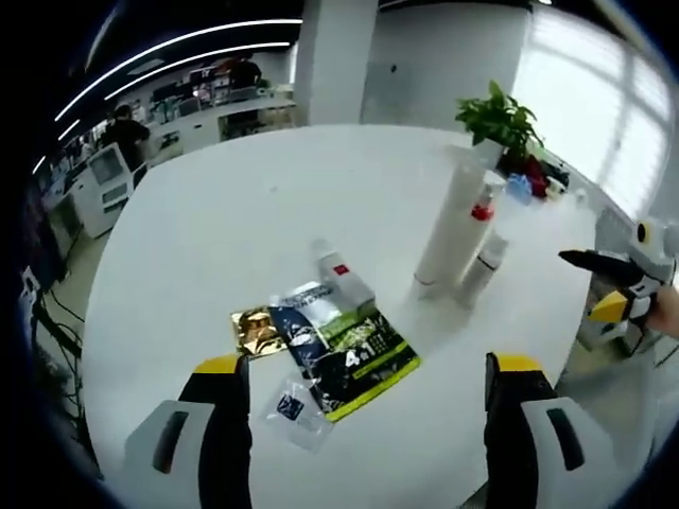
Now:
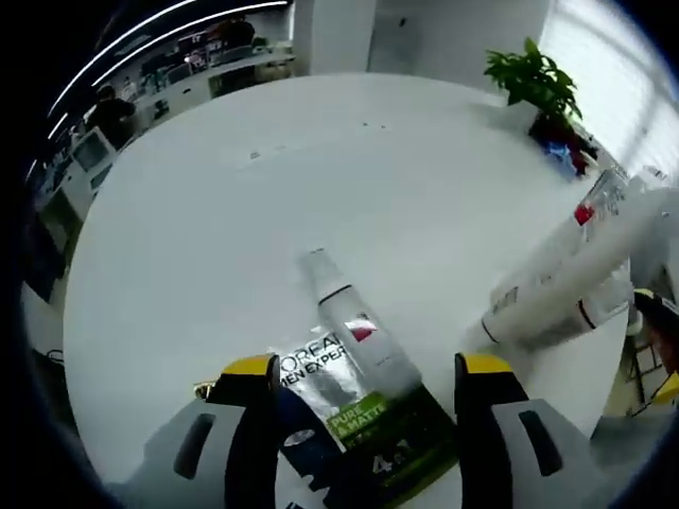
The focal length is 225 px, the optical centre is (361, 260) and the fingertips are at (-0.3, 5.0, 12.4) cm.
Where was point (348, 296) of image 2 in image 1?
[335, 258]
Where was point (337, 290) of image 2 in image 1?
[329, 255]
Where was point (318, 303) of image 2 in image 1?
[318, 263]
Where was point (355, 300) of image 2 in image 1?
[339, 259]
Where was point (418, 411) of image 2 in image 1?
[376, 324]
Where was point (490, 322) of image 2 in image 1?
[422, 272]
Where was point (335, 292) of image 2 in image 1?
[327, 256]
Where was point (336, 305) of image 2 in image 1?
[328, 261]
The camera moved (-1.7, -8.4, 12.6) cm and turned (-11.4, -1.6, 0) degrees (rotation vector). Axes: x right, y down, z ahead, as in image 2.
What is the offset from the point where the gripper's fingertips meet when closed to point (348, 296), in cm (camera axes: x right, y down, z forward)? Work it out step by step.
In image 1: (335, 258)
Lens distortion: small
With the camera's turn undone = (335, 258) rotated by (11.4, 1.6, 0) degrees = (341, 213)
Shift in y = 213 - 296 = -83 px
Pixels from centre = 213 - 260 = -47 px
Depth = (focal length * move down - pixels from centre * move ahead) / shift = (225 * (-8.4) - (-47) * 12.6) / (-83) = (-1890 - (-592.2)) / (-83) = -1297.8 / (-83) = 15.6 cm
Right of the camera = (x - centre x) * depth / focal length = (348 - 361) * 15.6 / 225 = -0.9 cm
Down from the camera = (y - centre y) * depth / focal length = (296 - 260) * 15.6 / 225 = 2.5 cm
From the fingertips = (right, down, depth) - fingertips = (-0.9, 2.5, 15.6) - (-0.3, 5.0, 12.4) = (-0.6, -2.5, 3.2) cm
Between the fingers? no
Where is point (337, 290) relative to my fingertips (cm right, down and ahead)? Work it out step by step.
In image 1: (329, 255)
Lens distortion: small
With the camera's turn undone = (329, 255) rotated by (11.4, 1.6, 0) degrees = (335, 210)
Shift in y = 210 - 290 = -80 px
Pixels from centre = 210 - 260 = -50 px
Depth = (focal length * move down - pixels from centre * move ahead) / shift = (225 * (-8.4) - (-50) * 12.6) / (-80) = (-1890 - (-630)) / (-80) = -1260 / (-80) = 15.8 cm
Right of the camera = (x - centre x) * depth / focal length = (337 - 361) * 15.8 / 225 = -1.7 cm
Down from the camera = (y - centre y) * depth / focal length = (290 - 260) * 15.8 / 225 = 2.1 cm
From the fingertips = (right, down, depth) - fingertips = (-1.7, 2.1, 15.8) - (-0.3, 5.0, 12.4) = (-1.4, -2.9, 3.4) cm
Between the fingers? no
